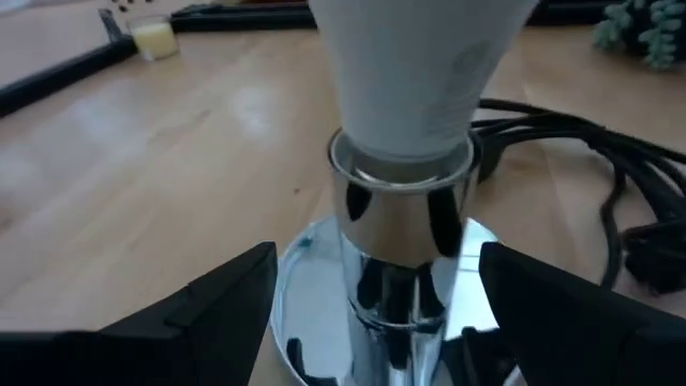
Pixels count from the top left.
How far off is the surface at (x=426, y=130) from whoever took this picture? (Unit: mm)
73 millimeters
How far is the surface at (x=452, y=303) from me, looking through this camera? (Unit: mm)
140 millimeters
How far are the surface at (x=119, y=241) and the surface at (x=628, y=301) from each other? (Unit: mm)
214 millimeters
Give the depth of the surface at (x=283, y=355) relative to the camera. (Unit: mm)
127 millimeters
